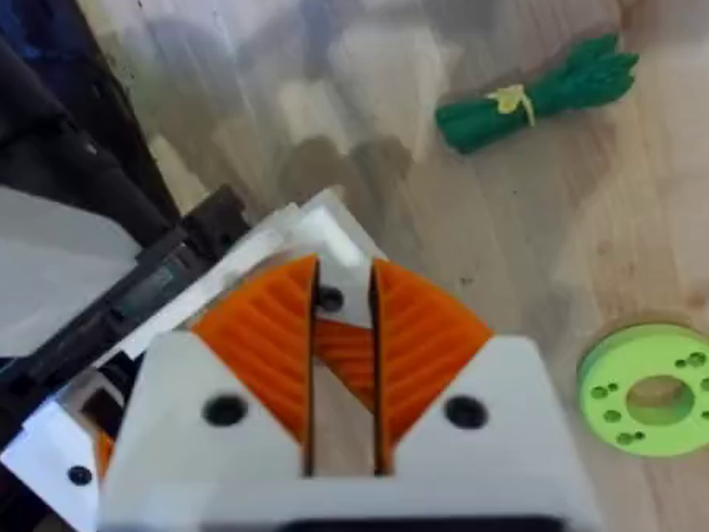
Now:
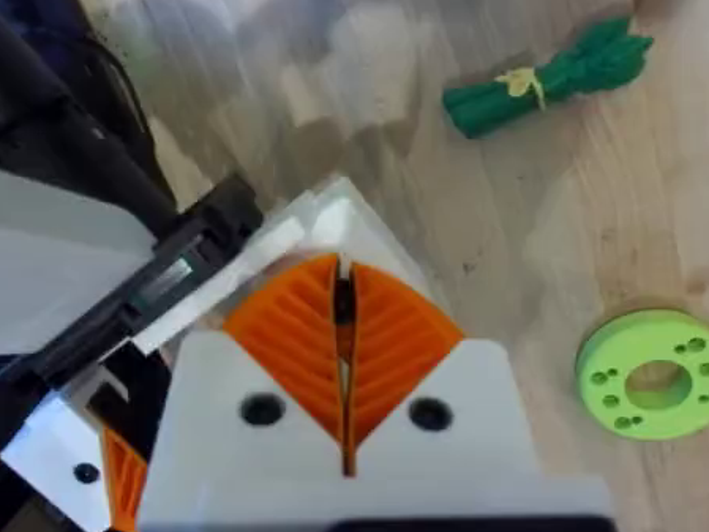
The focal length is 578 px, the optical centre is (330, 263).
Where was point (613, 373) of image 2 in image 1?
[613, 388]
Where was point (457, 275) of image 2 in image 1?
[454, 289]
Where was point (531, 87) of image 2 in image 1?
[520, 104]
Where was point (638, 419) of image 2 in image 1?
[640, 434]
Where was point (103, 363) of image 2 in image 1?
[99, 369]
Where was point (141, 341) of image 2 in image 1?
[127, 346]
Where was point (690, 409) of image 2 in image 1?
[694, 425]
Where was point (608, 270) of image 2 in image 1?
[606, 284]
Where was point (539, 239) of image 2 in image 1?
[535, 253]
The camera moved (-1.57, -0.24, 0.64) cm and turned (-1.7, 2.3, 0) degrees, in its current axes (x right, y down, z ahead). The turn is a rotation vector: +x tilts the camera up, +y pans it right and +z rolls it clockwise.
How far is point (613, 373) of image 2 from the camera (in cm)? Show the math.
Same point in image 1: (613, 388)
Lens distortion: small
Without the rotation = (613, 388) rotated by (1.7, -2.3, 0) degrees = (583, 368)
Shift in x = 583 - 613 = -30 px
Pixels from centre = 583 - 330 = 253 px
Depth = (focal length * move right - pixels from centre * move ahead) / shift = (578 * (-1.57) - 253 * 0.64) / (-30) = (-907.46 - 161.92) / (-30) = -1069.38 / (-30) = 35.6 cm
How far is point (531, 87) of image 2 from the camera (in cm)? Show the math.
Same point in image 1: (520, 104)
Lens distortion: small
Without the rotation = (520, 104) rotated by (1.7, -2.3, 0) degrees = (496, 87)
Shift in x = 496 - 531 = -35 px
Pixels from centre = 496 - 330 = 166 px
Depth = (focal length * move right - pixels from centre * move ahead) / shift = (578 * (-1.57) - 166 * 0.64) / (-35) = (-907.46 - 106.24) / (-35) = -1013.7 / (-35) = 29.0 cm
